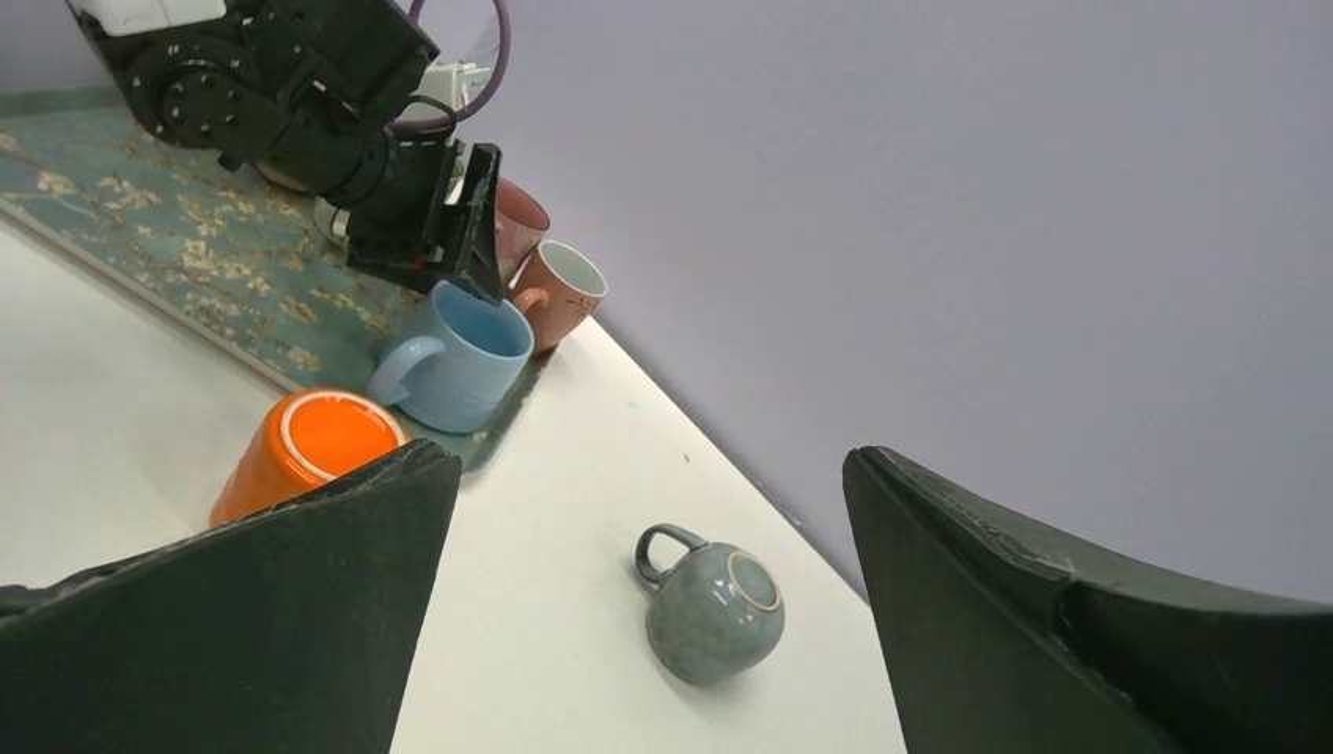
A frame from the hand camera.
Operator: Which 3D move takes the tray at (197, 236) to the round grey mug at (714, 611), stated as camera left/right, up/down and forward/back distances? I need it in cm. Positive means right and up and forward.
Robot: (40.2, -27.8, -4.3)
Operator: quick one: does the handle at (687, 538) move right or left to get to the tray at (197, 236)?
Robot: left
Operator: Is the round grey mug too broad to fit between fingers with a 20 centimetres opening?
Robot: No
Operator: On screen, relative to the tray at (197, 236), is the handle up or down?
Robot: down
